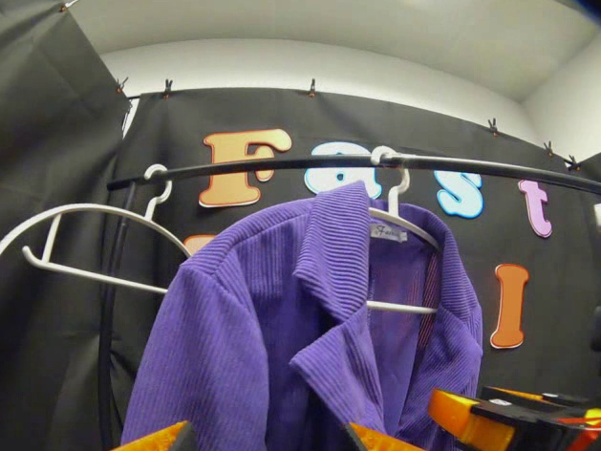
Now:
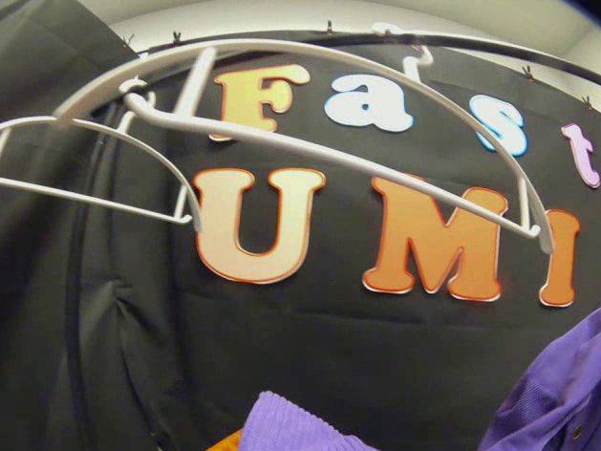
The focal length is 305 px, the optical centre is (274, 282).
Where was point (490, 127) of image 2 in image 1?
[450, 192]
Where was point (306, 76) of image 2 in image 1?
[288, 143]
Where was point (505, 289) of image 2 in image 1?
hidden
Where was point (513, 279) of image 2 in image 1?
hidden
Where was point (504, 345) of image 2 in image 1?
hidden
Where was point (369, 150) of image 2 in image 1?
hidden
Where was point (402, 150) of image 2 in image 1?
hidden
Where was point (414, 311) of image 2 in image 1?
hidden
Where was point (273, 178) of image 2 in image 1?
hidden
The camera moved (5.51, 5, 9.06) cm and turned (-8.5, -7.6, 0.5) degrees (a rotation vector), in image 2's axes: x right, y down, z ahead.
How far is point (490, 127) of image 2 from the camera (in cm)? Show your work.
Match in image 1: (450, 192)
Lens distortion: too large to triangulate
Depth by eye: about 57.4 cm
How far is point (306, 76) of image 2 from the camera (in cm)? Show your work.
Match in image 1: (288, 143)
Lens distortion: too large to triangulate
Depth by eye: about 66.2 cm
